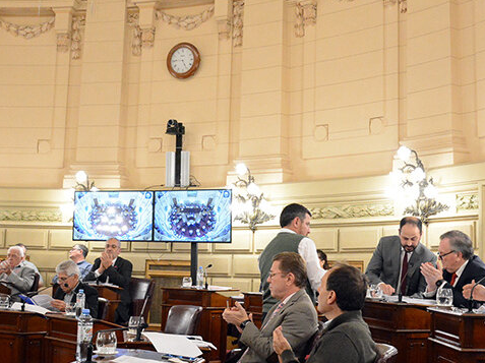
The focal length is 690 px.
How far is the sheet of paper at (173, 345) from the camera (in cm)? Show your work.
Endpoints: (148, 341), (200, 349)
Actual span ≈ 29.1 cm
Span in pixels = √((200 − 148)² + (349 − 341)²) = 53 px
Distance = focal length × actual span / span in pixels = 690 × 29.1 / 53 = 378.8 cm
